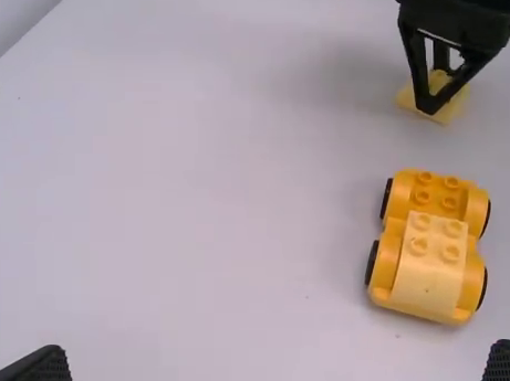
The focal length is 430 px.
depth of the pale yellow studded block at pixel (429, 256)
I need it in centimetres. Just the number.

21.9

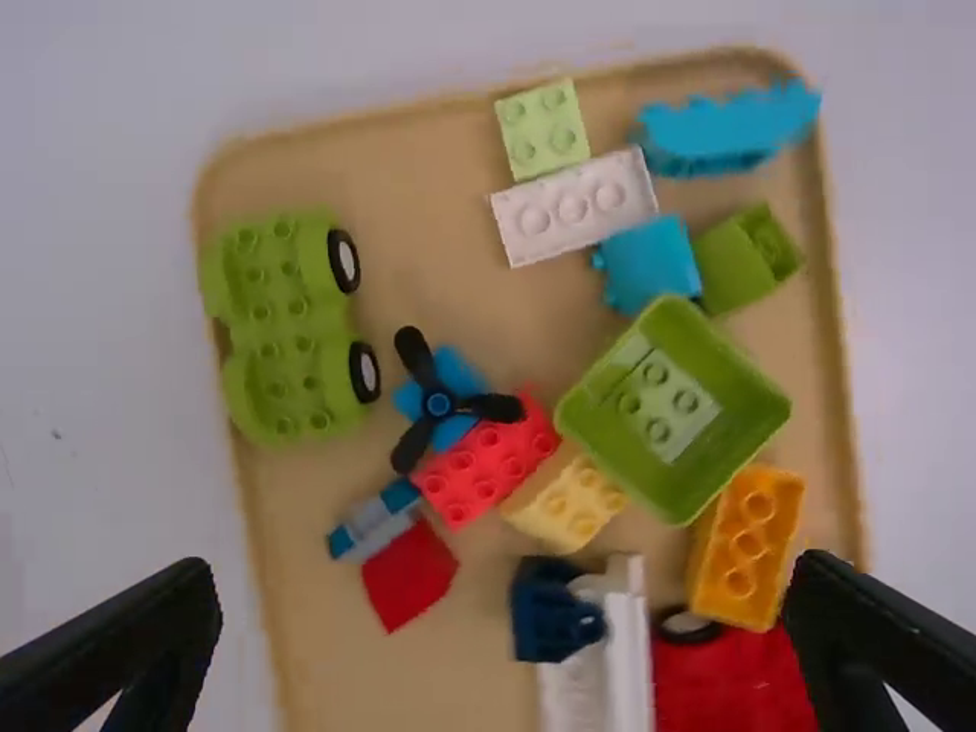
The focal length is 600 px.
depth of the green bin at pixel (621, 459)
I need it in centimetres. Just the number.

23.1

